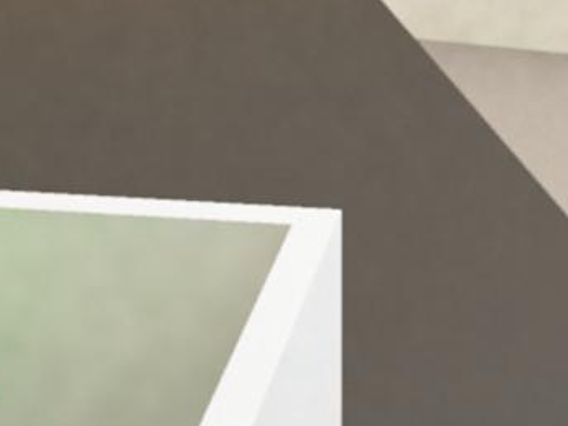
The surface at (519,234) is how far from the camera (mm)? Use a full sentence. The camera's distance to the surface at (519,234) comes out to 1021 millimeters.
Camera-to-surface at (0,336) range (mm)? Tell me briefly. The depth of the surface at (0,336) is 616 millimeters.
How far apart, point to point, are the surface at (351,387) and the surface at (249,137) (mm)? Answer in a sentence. The surface at (351,387) and the surface at (249,137) sit about 304 millimeters from each other.
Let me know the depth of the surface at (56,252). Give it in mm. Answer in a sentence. The estimated depth of the surface at (56,252) from the camera is 603 millimeters.
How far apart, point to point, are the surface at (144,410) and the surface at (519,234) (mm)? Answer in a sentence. The distance from the surface at (144,410) to the surface at (519,234) is 434 millimeters.
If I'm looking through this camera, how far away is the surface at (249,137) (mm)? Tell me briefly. The camera depth at the surface at (249,137) is 1151 millimeters.
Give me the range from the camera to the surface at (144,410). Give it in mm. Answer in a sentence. The distance between the lens and the surface at (144,410) is 617 millimeters.
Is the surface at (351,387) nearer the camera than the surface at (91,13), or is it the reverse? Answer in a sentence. Of the two, the surface at (351,387) and the surface at (91,13), the one nearest the camera is the surface at (351,387).
